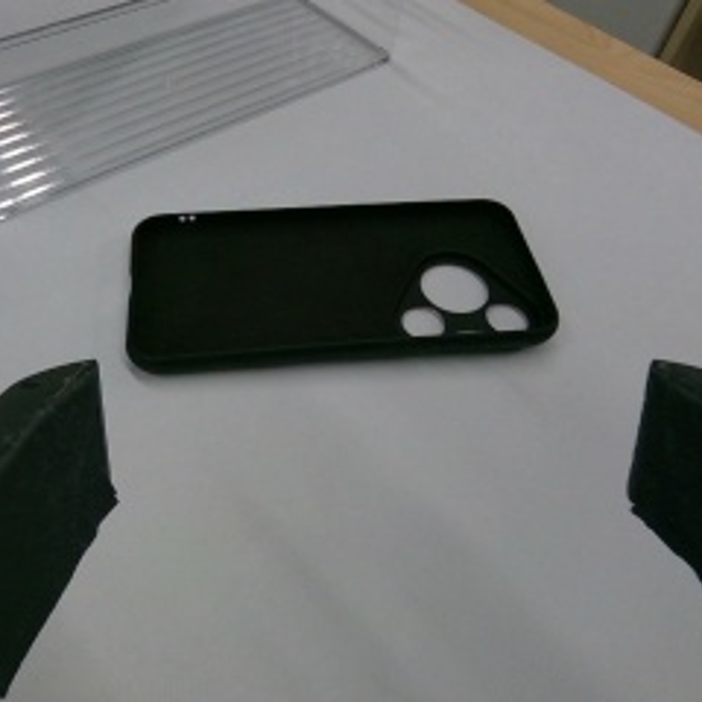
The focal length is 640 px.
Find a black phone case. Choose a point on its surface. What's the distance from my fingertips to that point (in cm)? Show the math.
Where the fingertips would meet: pixel (361, 387), depth ≈ 11.2 cm
Black phone case: pixel (273, 285), depth ≈ 26.2 cm
Ahead = object depth - fingertip depth = 26.2 - 11.2 = 15.0 cm
Right of the fingertips ≈ -2.4 cm
Down from the fingertips ≈ -3.3 cm
Straight-line distance = √(ahead² + right² + down²) = √(15.0² + (-2.4)² + (-3.3)²) = 15.5 cm
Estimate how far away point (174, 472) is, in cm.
21.1
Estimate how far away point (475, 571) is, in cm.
19.9
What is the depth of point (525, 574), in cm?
20.0
